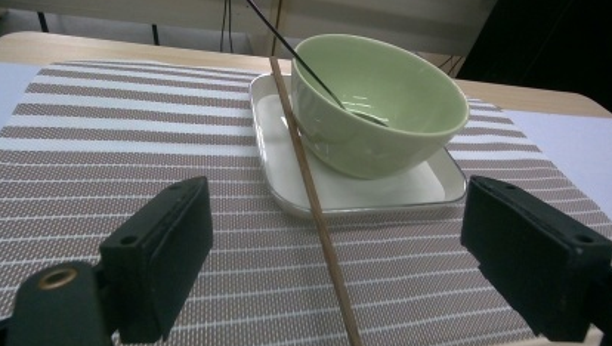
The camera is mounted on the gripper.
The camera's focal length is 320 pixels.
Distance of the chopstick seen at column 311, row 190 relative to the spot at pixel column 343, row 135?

4.0 cm.

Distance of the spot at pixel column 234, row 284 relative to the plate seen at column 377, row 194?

11.7 cm.

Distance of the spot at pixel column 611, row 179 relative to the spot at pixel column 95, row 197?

44.7 cm.

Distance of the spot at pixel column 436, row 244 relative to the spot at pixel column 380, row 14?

148.8 cm.

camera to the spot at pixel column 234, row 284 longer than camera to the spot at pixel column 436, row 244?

No.

